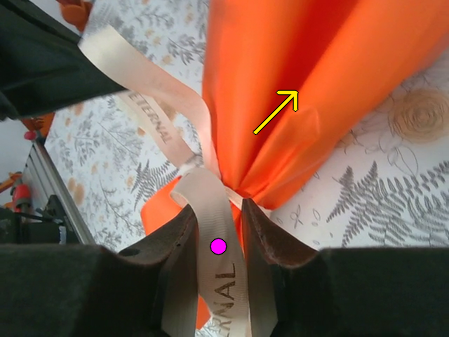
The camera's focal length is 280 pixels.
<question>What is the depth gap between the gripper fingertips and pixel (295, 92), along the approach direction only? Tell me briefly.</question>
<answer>9.1 cm along the approach axis.</answer>
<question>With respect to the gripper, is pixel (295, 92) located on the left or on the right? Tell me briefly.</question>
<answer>Easy: right.</answer>
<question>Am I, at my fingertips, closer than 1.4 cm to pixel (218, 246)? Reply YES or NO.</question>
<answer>NO</answer>
